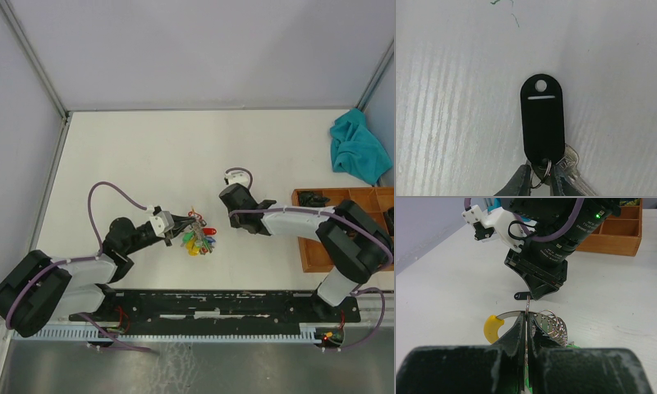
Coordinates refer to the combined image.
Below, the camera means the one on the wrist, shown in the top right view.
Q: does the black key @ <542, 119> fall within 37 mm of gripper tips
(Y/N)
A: Y
